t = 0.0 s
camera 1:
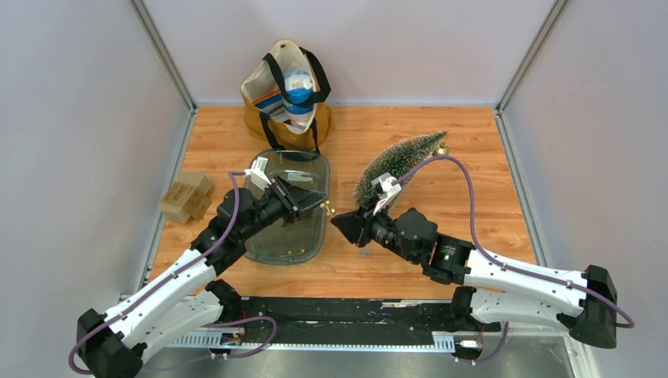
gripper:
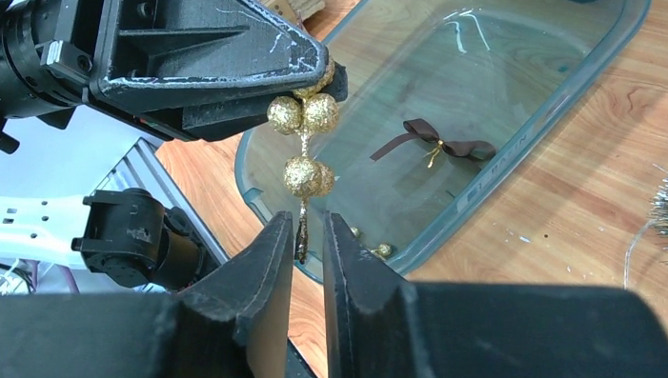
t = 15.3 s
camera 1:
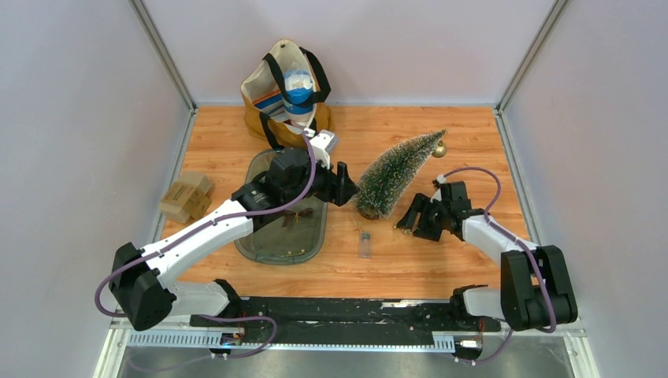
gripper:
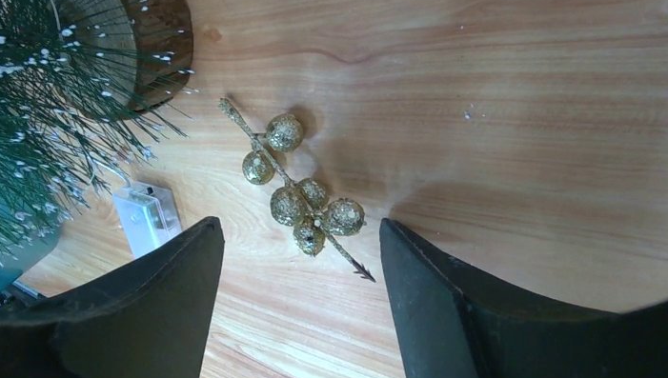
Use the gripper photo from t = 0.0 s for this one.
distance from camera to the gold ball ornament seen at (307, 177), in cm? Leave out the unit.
13.5
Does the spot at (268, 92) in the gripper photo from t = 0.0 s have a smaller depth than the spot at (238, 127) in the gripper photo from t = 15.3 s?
Yes
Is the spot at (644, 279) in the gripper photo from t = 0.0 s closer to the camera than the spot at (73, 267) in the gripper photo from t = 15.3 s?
Yes
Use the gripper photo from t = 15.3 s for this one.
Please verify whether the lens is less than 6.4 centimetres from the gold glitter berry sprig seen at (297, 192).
No
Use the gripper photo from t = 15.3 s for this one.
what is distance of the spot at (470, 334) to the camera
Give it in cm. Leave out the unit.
6.8
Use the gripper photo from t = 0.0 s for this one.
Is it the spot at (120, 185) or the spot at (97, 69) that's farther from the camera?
spot at (120, 185)
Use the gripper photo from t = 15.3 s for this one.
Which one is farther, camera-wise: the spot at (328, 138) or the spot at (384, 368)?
spot at (384, 368)
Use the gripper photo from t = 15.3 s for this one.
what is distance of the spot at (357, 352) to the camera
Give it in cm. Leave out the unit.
19.5
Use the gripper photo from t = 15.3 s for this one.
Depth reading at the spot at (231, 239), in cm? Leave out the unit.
20.8
